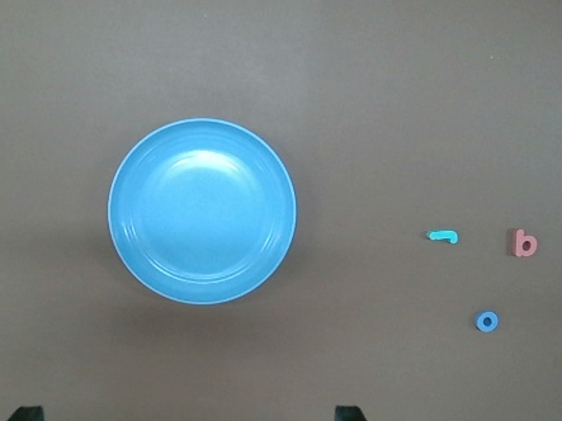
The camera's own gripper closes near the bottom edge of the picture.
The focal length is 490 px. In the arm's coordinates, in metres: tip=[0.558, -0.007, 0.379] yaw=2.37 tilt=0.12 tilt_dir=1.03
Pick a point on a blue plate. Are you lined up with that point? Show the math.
Blue plate: at (202, 206)
Going straight down, the gripper lands at: (203, 218)
Gap right in the image: about -0.001 m
Gap up in the image: about 0.013 m
Image right, in the arm's axes = (cos(yaw), sin(yaw)) = (cos(2.37), sin(2.37)) = (-0.717, 0.697)
Image up, in the arm's axes = (-sin(yaw), cos(yaw)) = (-0.697, -0.717)
Move = gap right * image right + gap up * image up = -0.001 * (-0.717, 0.697) + 0.013 * (-0.697, -0.717) = (-0.008, -0.010) m
New position = tip + move = (0.558, -0.007) + (-0.008, -0.010) = (0.550, -0.017) m
Distance to move = sqrt((-0.008)^2 + (-0.010)^2) = 0.013 m
Lined up (within 0.02 m)? 0.013 < 0.02, so yes
